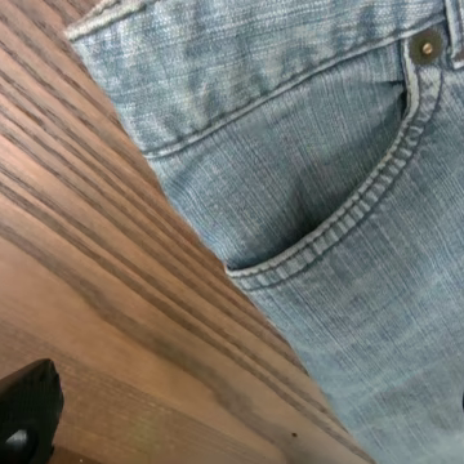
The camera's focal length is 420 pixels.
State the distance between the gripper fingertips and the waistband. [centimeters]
9.5 cm

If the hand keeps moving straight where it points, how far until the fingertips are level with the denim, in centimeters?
7.4 cm

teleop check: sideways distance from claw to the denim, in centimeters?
6.1 cm to the right

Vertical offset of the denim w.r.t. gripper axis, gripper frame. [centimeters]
1.5 cm up

